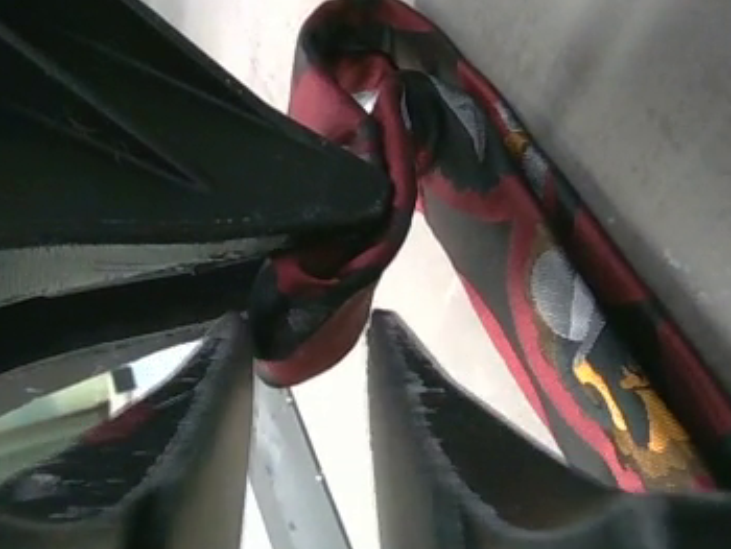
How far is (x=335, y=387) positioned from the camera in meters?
0.32

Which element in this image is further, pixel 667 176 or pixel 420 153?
pixel 420 153

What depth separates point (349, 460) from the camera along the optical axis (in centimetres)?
32.0

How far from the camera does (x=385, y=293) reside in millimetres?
252

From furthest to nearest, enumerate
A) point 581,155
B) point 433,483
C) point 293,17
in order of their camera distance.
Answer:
point 293,17, point 581,155, point 433,483

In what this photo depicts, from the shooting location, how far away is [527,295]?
166mm

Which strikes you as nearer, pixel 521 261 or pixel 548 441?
pixel 521 261

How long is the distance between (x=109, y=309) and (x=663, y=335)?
0.10 m

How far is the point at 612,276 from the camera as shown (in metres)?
0.15

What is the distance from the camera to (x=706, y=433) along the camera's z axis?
0.448 ft

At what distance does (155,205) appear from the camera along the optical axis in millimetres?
130

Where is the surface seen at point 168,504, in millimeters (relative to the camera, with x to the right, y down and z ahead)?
(-17, 19, 69)

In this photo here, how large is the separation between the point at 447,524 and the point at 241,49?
0.963 ft

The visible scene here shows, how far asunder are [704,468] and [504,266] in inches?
2.16

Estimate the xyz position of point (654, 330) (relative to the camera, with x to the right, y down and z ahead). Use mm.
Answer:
(49, 9, 143)

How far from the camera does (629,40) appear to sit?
136mm

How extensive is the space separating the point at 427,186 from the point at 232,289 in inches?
2.39

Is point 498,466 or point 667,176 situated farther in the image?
point 667,176

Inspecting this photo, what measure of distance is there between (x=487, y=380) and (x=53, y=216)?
0.12m

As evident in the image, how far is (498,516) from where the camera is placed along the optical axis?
2.57 inches

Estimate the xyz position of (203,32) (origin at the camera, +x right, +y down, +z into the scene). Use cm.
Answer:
(-7.7, -11.5, 37.8)

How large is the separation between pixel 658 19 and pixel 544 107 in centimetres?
3.5

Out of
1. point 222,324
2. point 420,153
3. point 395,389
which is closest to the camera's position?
point 395,389
